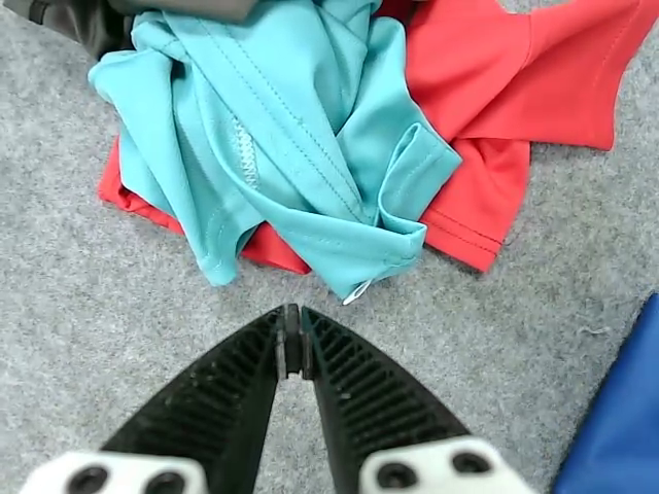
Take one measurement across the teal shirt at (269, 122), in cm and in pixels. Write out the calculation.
Real size ≈ 12.2 cm
Opposite edges: (227, 25), (346, 296)
Size in pixels = √((346 - 227)² + (296 - 25)²) = 296 px
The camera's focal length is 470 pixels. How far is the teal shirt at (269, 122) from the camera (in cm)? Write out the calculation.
Distance from the camera = focal length × real size / size in pixels = 470 × 12.2 / 296 = 19.4 cm
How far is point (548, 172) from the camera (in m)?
0.252
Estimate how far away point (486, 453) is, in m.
0.076
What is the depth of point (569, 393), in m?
0.261
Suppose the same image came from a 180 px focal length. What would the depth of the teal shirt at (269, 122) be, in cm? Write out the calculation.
Distance from the camera = focal length × real size / size in pixels = 180 × 12.2 / 296 = 7.4 cm
